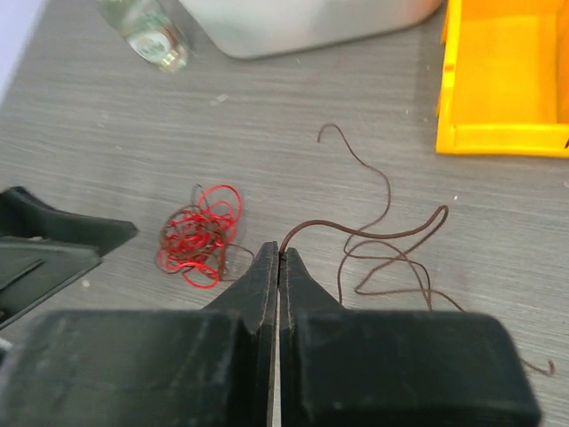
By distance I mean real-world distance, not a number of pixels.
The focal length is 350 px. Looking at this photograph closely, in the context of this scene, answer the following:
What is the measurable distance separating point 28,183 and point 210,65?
32.5cm

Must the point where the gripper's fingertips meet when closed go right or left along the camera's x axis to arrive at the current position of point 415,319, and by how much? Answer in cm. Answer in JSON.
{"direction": "right", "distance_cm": 1.6}

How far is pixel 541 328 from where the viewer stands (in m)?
0.293

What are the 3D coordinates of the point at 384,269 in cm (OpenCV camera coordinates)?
(9.7, 5.6, 34.1)

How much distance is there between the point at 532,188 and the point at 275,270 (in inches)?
12.44

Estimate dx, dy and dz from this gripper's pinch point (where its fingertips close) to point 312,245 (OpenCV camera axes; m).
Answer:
(0.031, 0.017, 0.218)

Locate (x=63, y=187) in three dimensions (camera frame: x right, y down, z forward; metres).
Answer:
(-0.316, -0.037, 0.490)

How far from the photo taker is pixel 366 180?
0.369 m

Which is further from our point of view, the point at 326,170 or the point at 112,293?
the point at 112,293

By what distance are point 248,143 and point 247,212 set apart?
0.086 metres

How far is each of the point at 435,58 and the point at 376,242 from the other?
0.216 meters

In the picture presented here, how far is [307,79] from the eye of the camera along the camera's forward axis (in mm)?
421

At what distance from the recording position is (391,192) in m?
0.358

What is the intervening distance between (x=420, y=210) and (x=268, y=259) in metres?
0.262

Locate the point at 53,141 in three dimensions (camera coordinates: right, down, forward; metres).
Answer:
(-0.350, -0.107, 0.520)

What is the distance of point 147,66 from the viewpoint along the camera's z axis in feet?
1.654

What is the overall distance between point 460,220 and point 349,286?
12.5 cm

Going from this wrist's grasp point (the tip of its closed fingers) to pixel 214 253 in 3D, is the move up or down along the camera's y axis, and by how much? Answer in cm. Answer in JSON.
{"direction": "down", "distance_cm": 2.8}

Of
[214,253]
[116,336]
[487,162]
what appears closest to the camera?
[116,336]

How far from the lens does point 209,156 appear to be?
0.433m

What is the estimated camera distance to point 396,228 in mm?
348

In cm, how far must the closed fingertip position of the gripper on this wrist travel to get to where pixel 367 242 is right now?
22.1

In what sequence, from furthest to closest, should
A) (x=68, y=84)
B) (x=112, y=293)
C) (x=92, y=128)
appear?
1. (x=68, y=84)
2. (x=92, y=128)
3. (x=112, y=293)

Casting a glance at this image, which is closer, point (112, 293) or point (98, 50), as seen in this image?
point (112, 293)

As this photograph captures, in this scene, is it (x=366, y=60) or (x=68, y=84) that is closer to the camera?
(x=366, y=60)

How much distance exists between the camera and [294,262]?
0.121m

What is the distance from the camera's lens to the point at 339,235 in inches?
14.27
